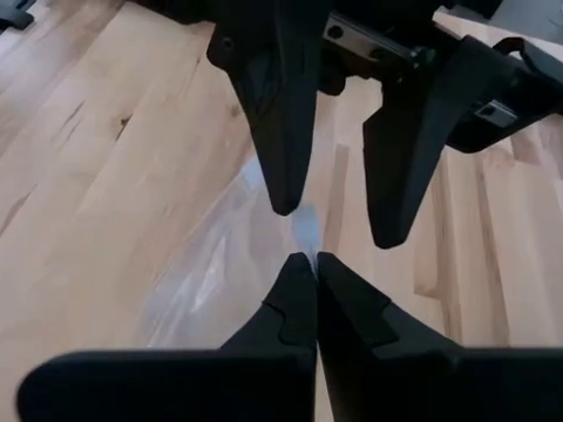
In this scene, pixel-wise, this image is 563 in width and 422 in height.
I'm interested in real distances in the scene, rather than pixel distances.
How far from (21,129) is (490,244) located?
0.48m

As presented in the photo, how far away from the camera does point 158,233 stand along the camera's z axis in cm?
33.1

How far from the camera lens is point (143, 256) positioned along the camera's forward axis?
0.32m

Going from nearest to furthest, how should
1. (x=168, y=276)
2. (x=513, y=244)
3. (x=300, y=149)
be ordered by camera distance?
1. (x=300, y=149)
2. (x=168, y=276)
3. (x=513, y=244)

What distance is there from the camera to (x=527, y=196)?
1.416 feet

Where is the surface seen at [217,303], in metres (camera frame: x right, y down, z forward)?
(-0.052, 0.074, 0.307)

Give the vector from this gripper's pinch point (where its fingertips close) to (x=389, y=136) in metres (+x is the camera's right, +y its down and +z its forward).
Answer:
(0.033, -0.047, 0.037)

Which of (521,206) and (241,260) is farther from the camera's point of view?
(521,206)

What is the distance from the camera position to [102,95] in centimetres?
40.6

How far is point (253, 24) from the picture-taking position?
5.11 inches

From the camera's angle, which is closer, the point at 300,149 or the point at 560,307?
the point at 300,149

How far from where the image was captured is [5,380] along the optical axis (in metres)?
0.25

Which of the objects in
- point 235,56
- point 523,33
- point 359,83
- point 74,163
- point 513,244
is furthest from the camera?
point 523,33

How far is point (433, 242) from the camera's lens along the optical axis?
0.38m

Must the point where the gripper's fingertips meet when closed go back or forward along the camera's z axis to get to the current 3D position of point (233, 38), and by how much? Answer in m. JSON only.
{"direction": "forward", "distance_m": 0.028}

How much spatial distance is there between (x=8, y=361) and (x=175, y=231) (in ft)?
0.49

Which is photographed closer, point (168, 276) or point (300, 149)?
point (300, 149)

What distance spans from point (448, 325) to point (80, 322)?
0.30m

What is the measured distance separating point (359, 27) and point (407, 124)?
0.137 feet

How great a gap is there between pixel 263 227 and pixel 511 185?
0.30 m

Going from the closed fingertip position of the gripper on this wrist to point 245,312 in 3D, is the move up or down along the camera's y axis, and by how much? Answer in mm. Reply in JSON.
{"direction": "down", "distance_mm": 64}

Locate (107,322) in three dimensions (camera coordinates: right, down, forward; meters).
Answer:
(-0.132, 0.085, 0.284)

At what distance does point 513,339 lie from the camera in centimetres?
33.5

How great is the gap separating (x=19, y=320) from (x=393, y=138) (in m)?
0.29

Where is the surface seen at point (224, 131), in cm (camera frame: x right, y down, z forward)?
(-6.1, -8.5, 40.7)

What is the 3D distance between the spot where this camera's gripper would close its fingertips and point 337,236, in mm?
255

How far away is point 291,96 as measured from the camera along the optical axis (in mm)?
112
